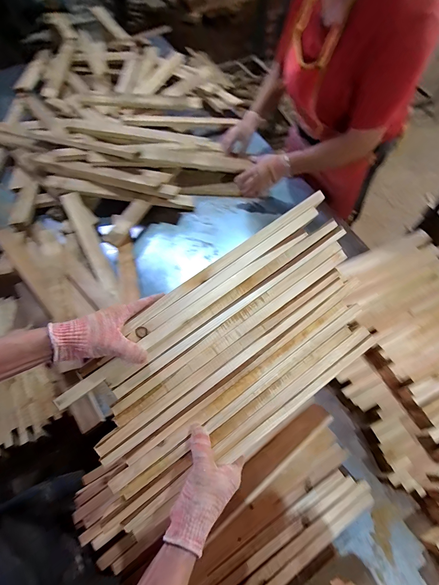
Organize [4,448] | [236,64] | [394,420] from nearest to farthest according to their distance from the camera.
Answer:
[394,420], [4,448], [236,64]

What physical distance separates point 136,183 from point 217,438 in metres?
0.83

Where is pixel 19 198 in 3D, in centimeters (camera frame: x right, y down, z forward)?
(-71.7, -33.3, 102.8)

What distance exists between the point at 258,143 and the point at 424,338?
97.8 cm

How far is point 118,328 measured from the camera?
432mm

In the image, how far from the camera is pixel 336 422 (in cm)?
64.9

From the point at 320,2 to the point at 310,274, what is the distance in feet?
2.45

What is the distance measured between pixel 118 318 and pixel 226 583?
0.54 meters

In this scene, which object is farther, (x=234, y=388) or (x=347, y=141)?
(x=347, y=141)

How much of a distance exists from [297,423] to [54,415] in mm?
658

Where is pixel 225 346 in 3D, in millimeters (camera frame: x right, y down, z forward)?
(11, 92, 465)

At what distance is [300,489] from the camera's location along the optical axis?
57.0 cm

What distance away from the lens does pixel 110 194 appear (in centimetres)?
98.3

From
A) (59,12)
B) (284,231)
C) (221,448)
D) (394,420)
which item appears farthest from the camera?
(59,12)

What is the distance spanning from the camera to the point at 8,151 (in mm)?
1092

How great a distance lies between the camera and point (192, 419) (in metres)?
0.43

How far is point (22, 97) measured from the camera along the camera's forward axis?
119.5 cm

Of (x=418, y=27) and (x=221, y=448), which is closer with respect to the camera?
(x=221, y=448)

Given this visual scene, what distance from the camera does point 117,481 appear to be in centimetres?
40.3

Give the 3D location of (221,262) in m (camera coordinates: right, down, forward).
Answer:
(0.004, -0.052, 0.498)

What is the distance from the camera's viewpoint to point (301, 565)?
0.50 m

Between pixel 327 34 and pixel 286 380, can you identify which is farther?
pixel 327 34

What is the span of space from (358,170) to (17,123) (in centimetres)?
131.1
